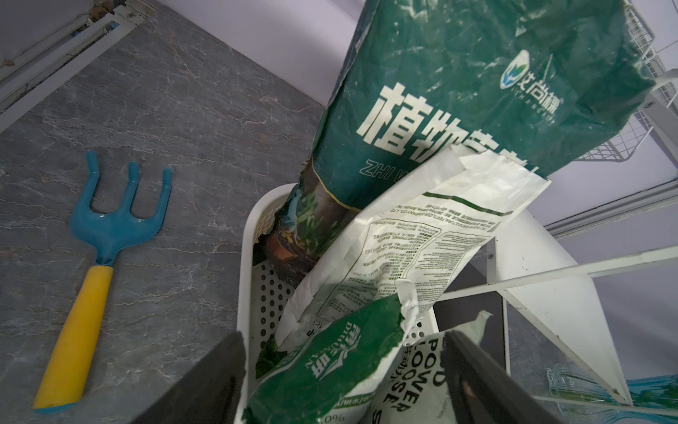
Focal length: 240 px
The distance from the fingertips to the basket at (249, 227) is 17.1 cm.
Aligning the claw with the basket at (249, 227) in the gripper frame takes 9.1 cm to the left and 3.4 cm down.
